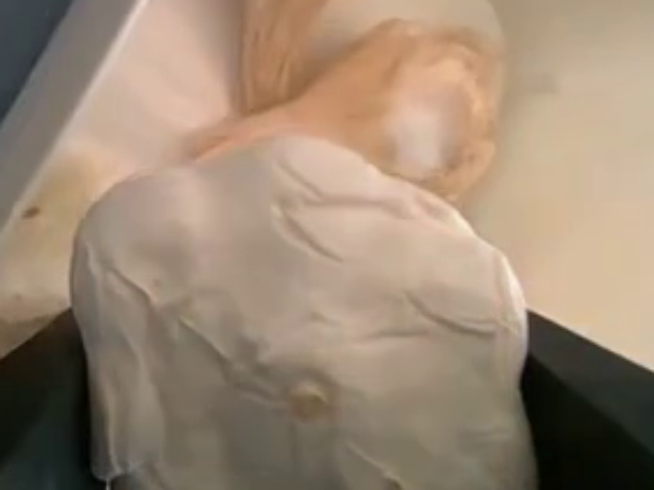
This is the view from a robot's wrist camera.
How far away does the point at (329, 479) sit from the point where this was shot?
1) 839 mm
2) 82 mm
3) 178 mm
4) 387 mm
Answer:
2
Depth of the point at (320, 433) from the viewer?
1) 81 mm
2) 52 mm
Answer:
1
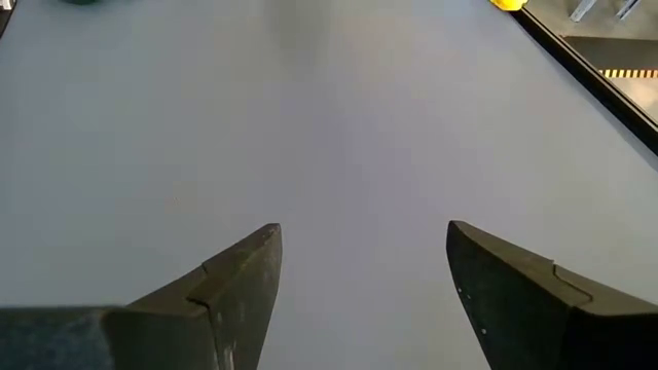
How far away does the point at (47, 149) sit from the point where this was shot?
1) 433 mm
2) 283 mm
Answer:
2
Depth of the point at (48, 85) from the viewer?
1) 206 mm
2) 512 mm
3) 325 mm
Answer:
3
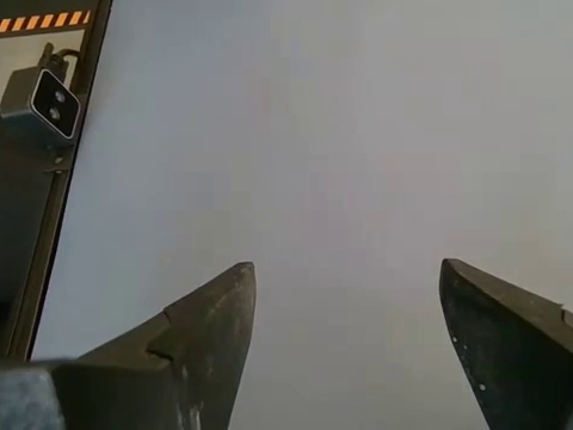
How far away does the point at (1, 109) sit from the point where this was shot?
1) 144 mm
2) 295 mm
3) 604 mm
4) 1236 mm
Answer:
2
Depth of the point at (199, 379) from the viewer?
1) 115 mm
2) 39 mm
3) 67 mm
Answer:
3
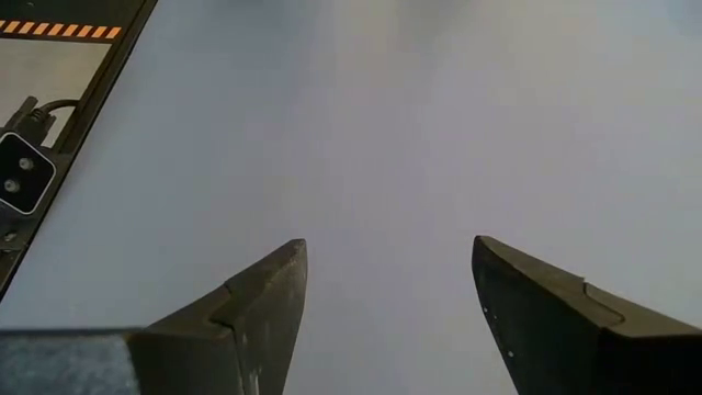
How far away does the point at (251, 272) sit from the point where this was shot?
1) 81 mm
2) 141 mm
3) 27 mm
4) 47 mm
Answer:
1
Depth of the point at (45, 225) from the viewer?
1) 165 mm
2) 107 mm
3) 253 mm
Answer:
3
